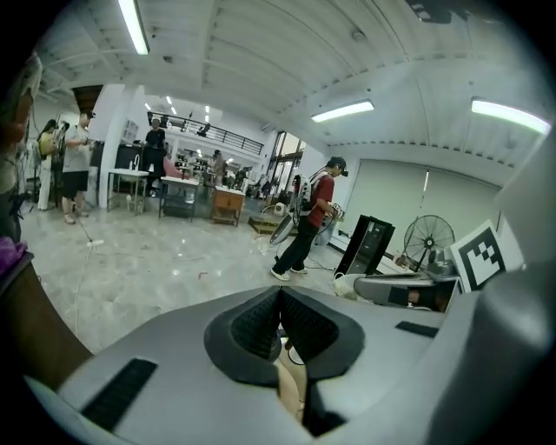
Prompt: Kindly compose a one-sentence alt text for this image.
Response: Wide-angle view past a robotic gripper into a large, bright workspace with several people.

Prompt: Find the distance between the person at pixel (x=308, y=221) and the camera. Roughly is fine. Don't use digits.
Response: One hundred thirty-eight centimetres.

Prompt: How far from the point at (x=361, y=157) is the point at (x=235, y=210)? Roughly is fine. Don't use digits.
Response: Three hundred forty-nine centimetres.

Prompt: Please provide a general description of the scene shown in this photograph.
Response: The photograph shows a spacious indoor room with a shiny pale floor, a white ceiling and several people standing or walking about. A person in a dark cap and a red top is walking near a tall black object, and tables stand further back. Dark gripper fingers and a grey surface occupy the foreground.

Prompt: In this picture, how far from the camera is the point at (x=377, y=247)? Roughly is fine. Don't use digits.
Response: One hundred sixteen centimetres.

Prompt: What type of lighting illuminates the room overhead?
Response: Bright white tube-style ceiling lights

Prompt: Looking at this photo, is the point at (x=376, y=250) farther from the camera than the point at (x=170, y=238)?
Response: Nope.

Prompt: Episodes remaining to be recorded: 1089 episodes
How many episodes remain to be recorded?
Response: There are 1089 episodes remaining to be recorded.

